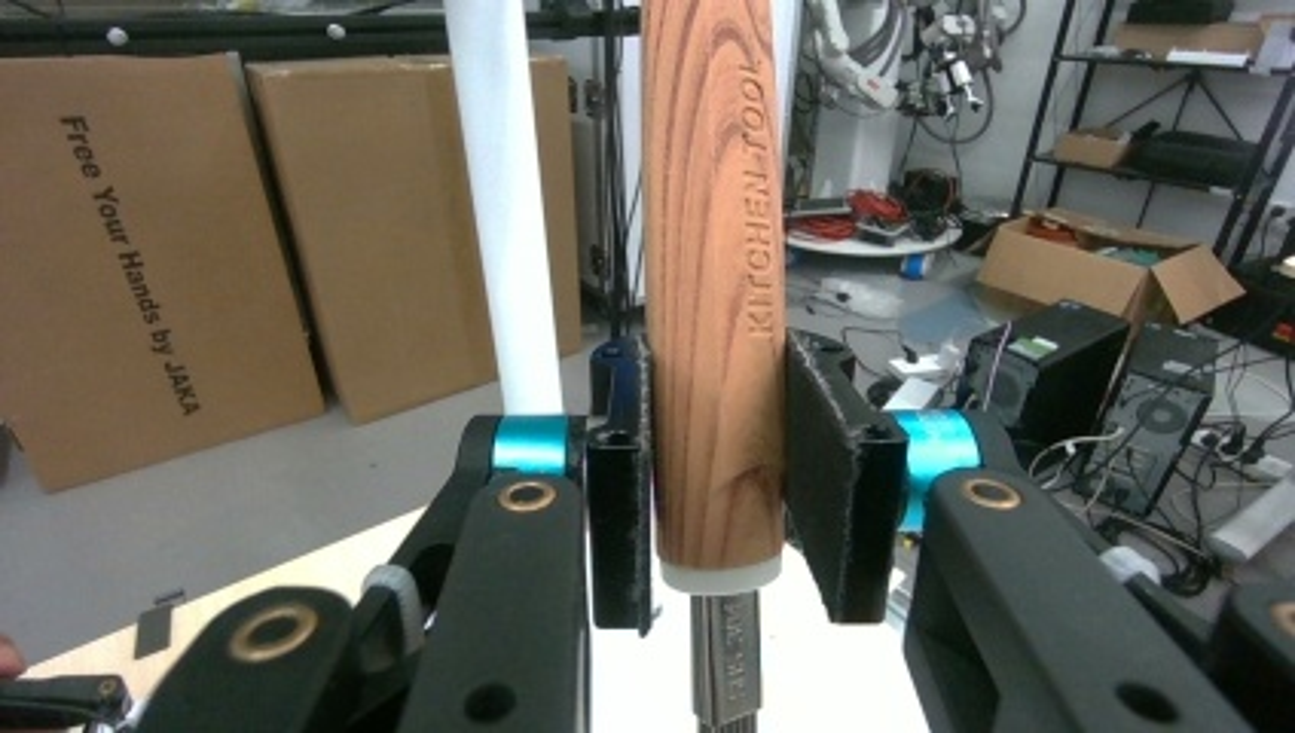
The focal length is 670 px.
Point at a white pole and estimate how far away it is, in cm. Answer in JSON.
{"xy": [505, 215], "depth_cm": 20.0}
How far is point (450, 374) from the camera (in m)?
1.88
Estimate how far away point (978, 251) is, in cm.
285.4
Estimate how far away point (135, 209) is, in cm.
138.8
